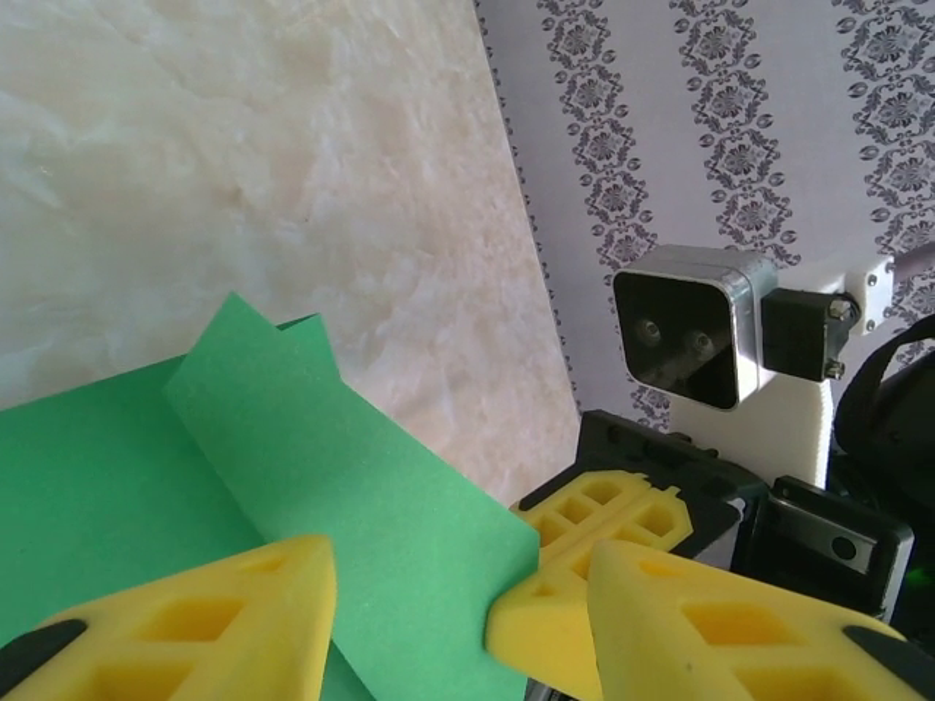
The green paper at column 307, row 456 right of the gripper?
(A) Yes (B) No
(B) No
